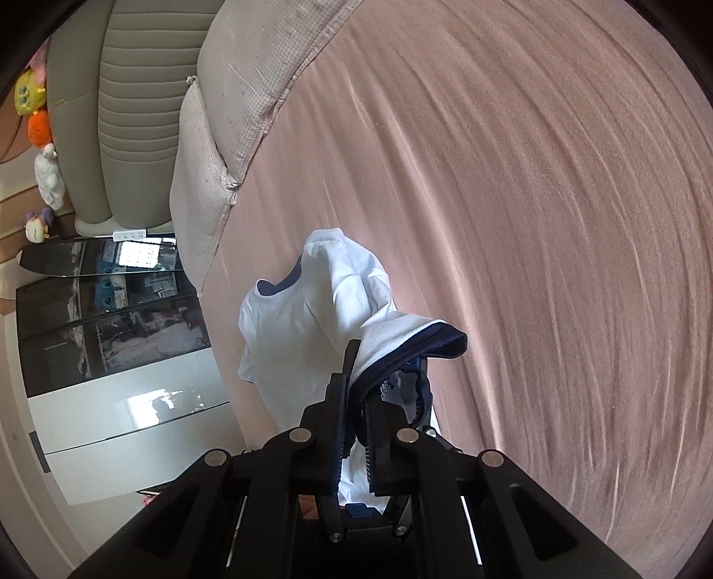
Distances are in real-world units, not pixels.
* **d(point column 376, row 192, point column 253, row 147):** 25.0 centimeters
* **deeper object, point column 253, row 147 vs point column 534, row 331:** point column 253, row 147
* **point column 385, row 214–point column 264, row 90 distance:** 26.0 centimeters
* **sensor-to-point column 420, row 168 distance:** 19.1 centimeters
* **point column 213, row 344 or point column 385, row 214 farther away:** point column 213, row 344
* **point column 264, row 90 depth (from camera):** 26.9 centimeters
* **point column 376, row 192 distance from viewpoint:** 23.4 centimeters
